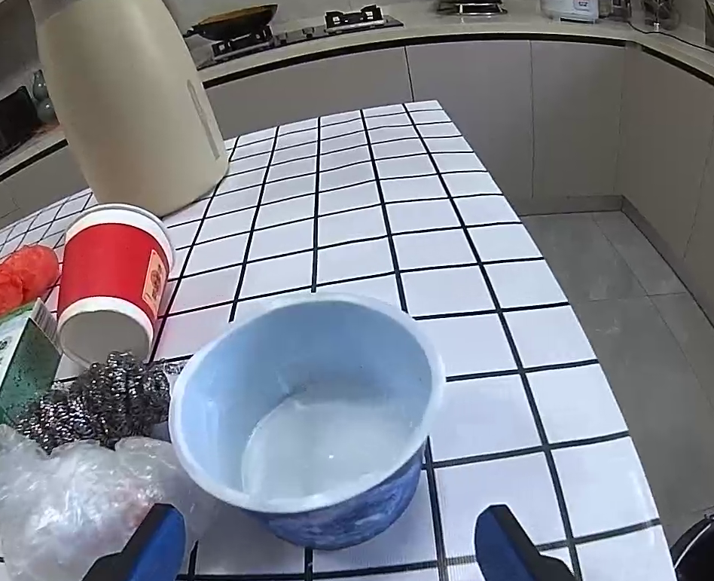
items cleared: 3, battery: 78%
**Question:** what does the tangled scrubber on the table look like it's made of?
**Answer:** it looks like it's made of shiny metal wire.

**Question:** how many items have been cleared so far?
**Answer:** 3 items have been cleared so far.

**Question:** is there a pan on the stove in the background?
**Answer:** yes, there is

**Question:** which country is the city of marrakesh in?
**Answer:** morocco

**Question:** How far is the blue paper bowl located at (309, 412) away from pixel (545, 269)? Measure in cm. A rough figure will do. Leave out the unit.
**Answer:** 15

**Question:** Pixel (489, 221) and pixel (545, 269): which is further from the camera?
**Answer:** pixel (489, 221)

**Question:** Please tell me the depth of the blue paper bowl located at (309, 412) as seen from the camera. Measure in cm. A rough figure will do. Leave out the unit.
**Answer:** 19

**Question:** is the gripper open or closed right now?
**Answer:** it's open

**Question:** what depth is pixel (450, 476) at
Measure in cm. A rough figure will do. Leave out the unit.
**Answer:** 16

